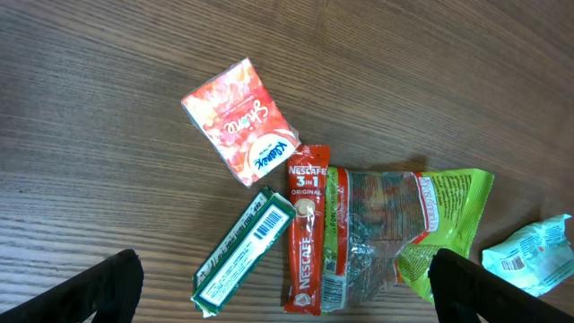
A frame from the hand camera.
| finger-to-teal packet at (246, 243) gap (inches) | 4.7 |
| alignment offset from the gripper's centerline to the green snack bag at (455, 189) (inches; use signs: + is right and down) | (5.9, 2.5) |
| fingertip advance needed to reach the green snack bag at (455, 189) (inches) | 6.0 |
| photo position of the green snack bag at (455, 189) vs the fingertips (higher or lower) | higher |
